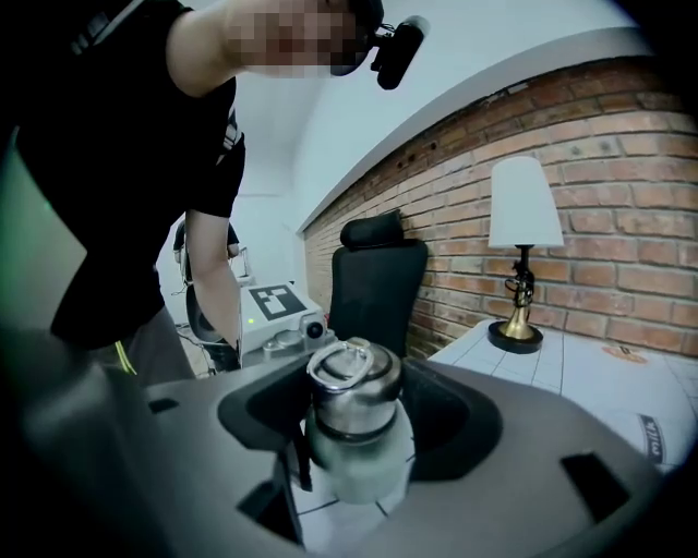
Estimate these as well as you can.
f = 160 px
For this image, determine the depth of point (393, 324). (in mm) Tell me briefly.
=> The scene depth at point (393, 324) is 644 mm.
If I'm looking through this camera, how far away is point (309, 235)? (in mm) Tell me briefly.
=> The range from the camera to point (309, 235) is 2332 mm.
Looking at this photo, what's the depth of point (285, 235)? (in mm) Tell me briefly.
=> The range from the camera to point (285, 235) is 2510 mm.
Estimate, in the real 3D scene, the distance from point (393, 324) to point (364, 161). (in mm) Answer in a sentence.
=> Point (364, 161) lies at a distance from point (393, 324) of about 788 mm.
which of point (343, 303) and point (445, 250) does the camera see from farther away
Answer in a sentence.
=> Between point (445, 250) and point (343, 303), the one that lies farther from the camera is point (343, 303).
